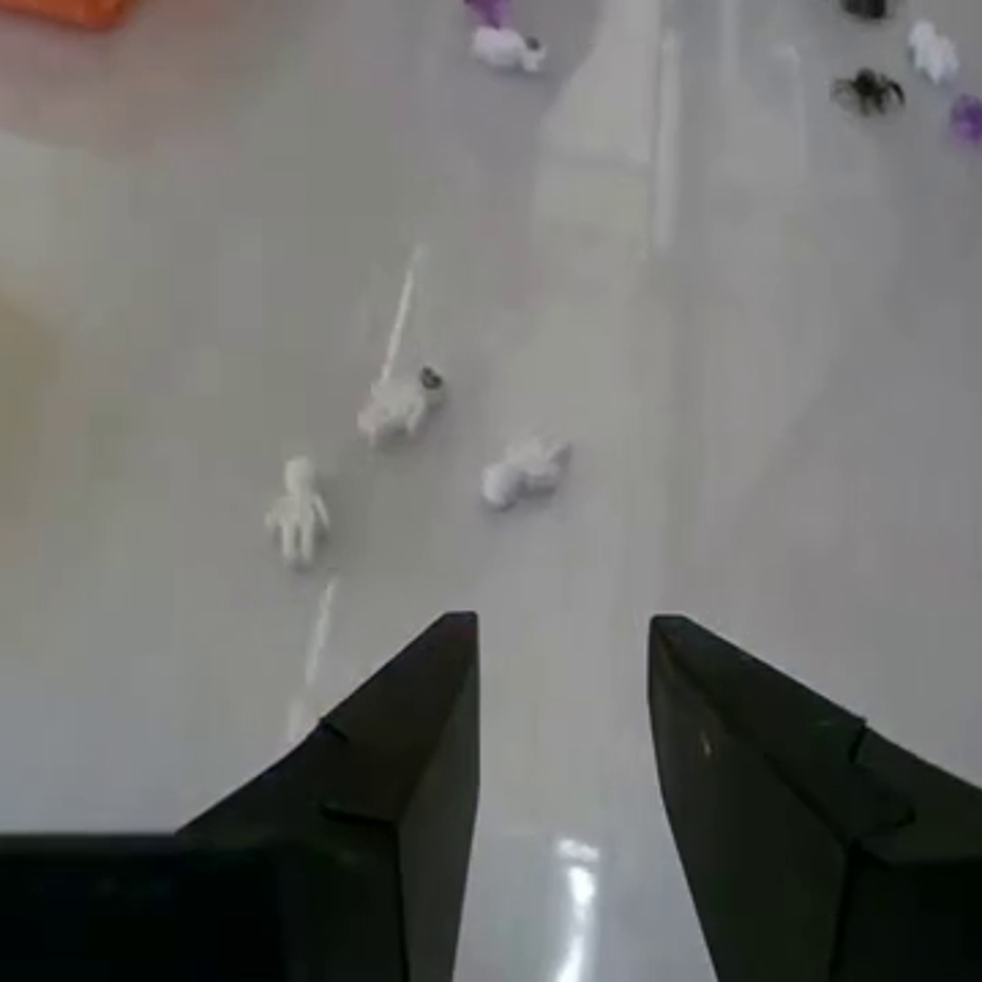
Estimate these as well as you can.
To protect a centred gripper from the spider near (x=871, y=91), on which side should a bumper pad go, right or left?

right

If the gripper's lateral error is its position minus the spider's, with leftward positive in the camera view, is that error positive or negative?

positive

